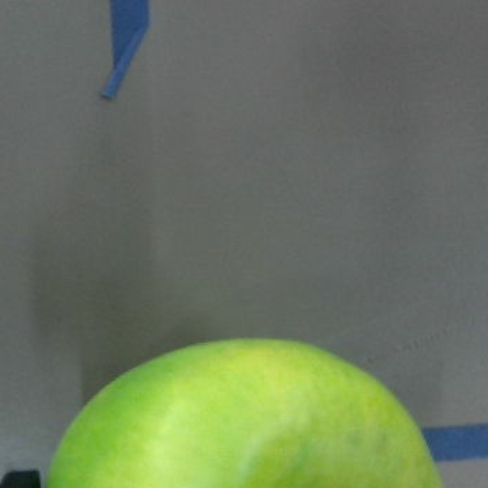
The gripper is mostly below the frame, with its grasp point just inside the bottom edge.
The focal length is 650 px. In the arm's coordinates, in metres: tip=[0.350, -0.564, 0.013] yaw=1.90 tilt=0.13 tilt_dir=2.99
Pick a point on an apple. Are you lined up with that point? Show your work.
Apple: pixel (242, 470)
Spot straight below the gripper: (236, 480)
Offset right in the picture ≈ -0.003 m
Offset up in the picture ≈ 0.015 m
Picture right, in the arm's axes = (cos(yaw), sin(yaw)) = (cos(1.90), sin(1.90)) = (-0.323, 0.946)
Picture up, in the arm's axes = (-sin(yaw), cos(yaw)) = (-0.946, -0.323)
Move = offset right × picture right + offset up × picture up = -0.003 × (-0.323, 0.946) + 0.015 × (-0.946, -0.323) = (-0.013, -0.008) m
Target = tip + move = (0.350, -0.564) + (-0.013, -0.008) = (0.337, -0.572) m
Length of the move = √((-0.013)² + (-0.008)²) = 0.015 m
Lined up (within 0.02 m)? 0.015 < 0.02, so yes
